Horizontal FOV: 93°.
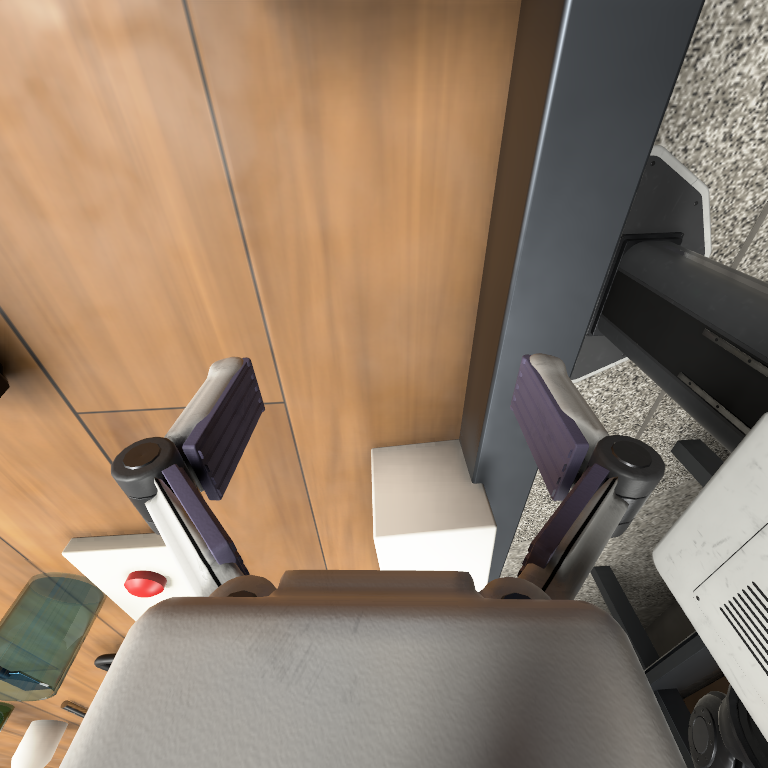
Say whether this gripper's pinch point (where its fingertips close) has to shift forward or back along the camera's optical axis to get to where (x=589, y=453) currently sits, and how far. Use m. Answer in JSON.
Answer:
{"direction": "back", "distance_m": 0.037}

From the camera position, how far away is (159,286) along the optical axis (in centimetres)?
18.0

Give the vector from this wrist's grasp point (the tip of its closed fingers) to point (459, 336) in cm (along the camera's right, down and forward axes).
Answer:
(4.2, -2.6, 7.0)

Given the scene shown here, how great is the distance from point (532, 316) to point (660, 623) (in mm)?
3784

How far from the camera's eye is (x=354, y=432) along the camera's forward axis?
248mm

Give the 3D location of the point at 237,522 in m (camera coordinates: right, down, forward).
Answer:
(-0.124, 0.117, 0.305)

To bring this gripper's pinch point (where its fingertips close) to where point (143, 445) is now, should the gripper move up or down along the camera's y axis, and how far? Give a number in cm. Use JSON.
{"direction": "down", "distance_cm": 1.7}

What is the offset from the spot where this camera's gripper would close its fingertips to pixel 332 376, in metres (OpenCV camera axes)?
(-0.032, -0.004, 0.082)

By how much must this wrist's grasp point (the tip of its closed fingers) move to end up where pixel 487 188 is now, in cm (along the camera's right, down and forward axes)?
(4.5, -8.6, 2.5)

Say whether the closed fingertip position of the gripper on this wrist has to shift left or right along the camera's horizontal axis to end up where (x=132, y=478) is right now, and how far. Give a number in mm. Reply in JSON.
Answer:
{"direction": "left", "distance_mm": 61}

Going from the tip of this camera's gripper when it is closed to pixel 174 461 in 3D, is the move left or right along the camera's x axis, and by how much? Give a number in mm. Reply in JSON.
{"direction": "left", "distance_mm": 55}

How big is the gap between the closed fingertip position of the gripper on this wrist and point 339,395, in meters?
0.096

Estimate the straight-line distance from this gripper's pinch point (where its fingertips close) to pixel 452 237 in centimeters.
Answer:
8.5

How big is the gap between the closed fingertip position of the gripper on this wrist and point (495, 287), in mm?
72

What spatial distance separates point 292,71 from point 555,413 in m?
0.153

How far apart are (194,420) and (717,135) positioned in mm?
1309

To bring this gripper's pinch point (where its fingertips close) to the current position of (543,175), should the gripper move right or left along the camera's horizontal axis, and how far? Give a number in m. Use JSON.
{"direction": "right", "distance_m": 0.054}

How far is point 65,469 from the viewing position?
0.256 m

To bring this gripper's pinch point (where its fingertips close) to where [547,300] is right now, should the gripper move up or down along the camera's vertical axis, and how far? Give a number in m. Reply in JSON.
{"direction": "up", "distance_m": 0.034}

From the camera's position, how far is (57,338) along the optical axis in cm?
19.4
